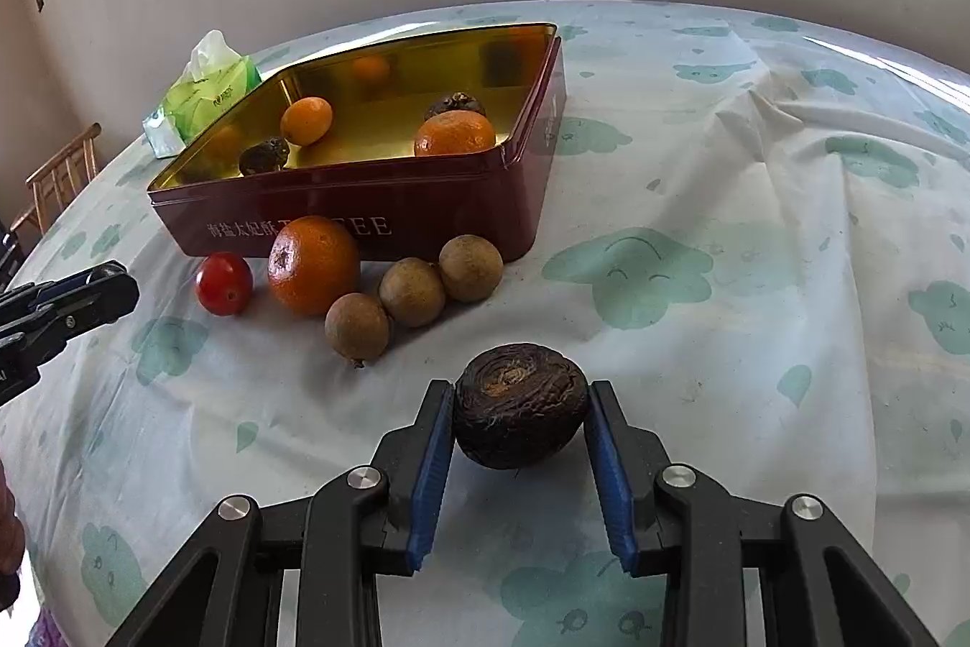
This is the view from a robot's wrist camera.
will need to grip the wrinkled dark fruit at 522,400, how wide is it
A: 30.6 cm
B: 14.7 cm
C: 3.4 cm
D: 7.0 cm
C: 3.4 cm
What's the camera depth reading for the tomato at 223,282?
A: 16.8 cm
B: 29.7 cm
A: 16.8 cm
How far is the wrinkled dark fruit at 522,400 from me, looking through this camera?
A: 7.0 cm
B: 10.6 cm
B: 10.6 cm
